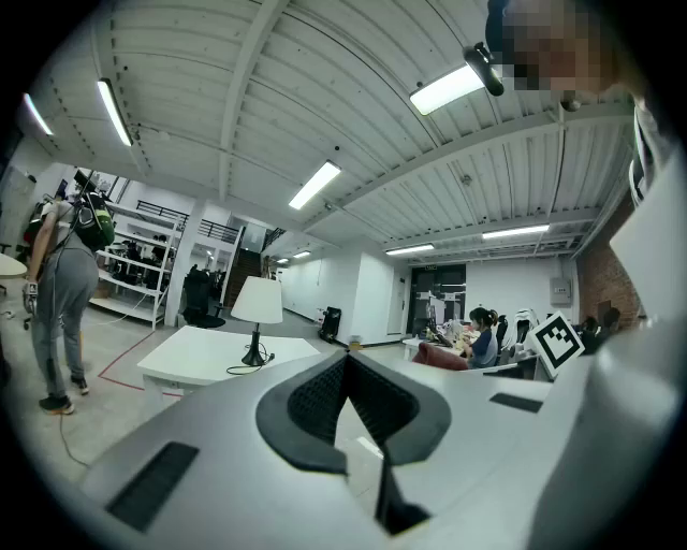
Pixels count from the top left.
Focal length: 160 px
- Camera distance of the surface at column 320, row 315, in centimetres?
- Approx. 445.2 centimetres.
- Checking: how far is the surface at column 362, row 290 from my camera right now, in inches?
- Approx. 156.3 inches.
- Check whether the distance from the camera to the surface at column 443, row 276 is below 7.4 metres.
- Yes.
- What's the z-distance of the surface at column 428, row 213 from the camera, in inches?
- Approx. 108.9 inches.
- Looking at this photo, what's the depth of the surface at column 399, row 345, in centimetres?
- Approx. 445.1 centimetres.
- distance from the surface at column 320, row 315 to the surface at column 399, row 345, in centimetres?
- Approx. 252.3 centimetres.
